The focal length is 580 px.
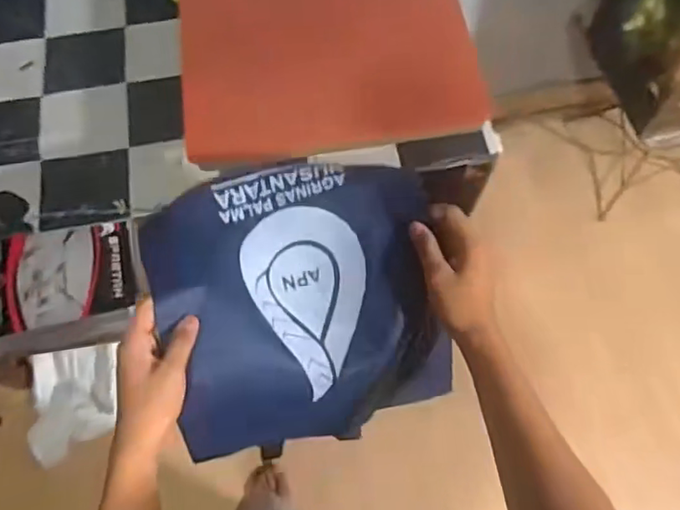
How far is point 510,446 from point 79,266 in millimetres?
1043

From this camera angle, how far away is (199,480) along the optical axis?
1214mm

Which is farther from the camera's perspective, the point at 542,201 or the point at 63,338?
the point at 542,201

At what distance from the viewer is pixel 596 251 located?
1.762 metres

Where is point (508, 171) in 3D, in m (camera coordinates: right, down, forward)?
(0.568, -0.281, 1.959)

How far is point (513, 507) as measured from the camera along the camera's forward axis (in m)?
0.487

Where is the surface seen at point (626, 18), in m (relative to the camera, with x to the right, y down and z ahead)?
(0.593, -0.489, 1.199)

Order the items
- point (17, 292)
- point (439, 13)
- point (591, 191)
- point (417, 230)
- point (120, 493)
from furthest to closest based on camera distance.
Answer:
point (591, 191), point (17, 292), point (439, 13), point (417, 230), point (120, 493)

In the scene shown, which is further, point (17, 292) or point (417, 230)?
point (17, 292)

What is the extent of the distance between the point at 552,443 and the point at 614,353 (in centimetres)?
133.9

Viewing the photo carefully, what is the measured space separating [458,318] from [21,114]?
2.682 ft

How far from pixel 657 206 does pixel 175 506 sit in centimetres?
148.2

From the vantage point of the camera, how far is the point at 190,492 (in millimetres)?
1202

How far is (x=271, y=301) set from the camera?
57.1cm

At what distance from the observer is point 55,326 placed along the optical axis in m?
1.226

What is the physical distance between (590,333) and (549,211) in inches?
15.80

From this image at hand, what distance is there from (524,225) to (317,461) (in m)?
1.019

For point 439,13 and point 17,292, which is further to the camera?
point 17,292

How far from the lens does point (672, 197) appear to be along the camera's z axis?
1.635 metres

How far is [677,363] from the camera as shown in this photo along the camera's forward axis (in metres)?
1.522

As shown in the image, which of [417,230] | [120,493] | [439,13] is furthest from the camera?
[439,13]

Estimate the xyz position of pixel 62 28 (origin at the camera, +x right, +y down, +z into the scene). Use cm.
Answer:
(-50.2, -40.9, 104.3)

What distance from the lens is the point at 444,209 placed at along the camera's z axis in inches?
21.84
